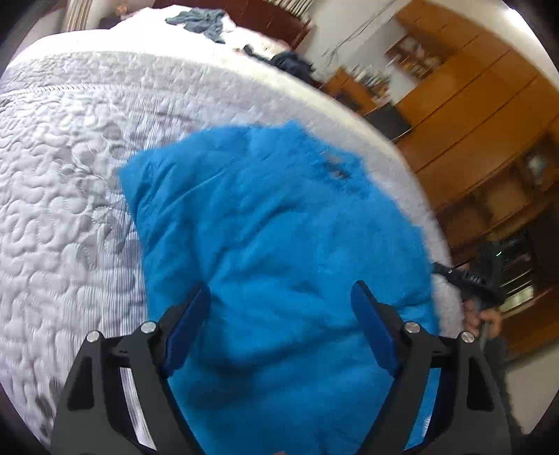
[request] Need the camera-distance difference: the surface at (394, 175) minus the surface at (221, 226). Give it in cm.
[reply] 44.6 centimeters.
[request] Need the camera-distance difference: the surface at (340, 71) minus the surface at (329, 270). Give it in cm.
[reply] 213.1 centimeters.
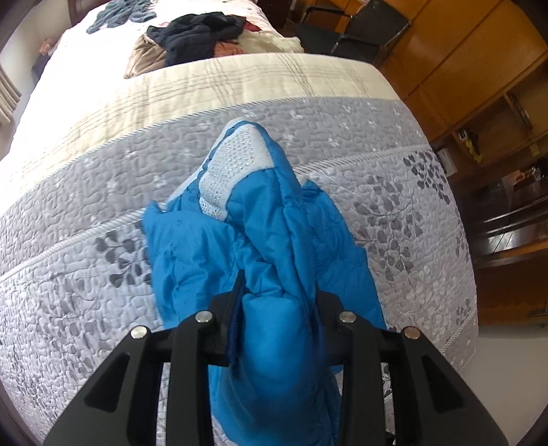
[request] Need the camera-distance difference: the surface at (445, 220) minus the surface at (343, 217). Give it in cm.
[reply] 6.7 centimeters.
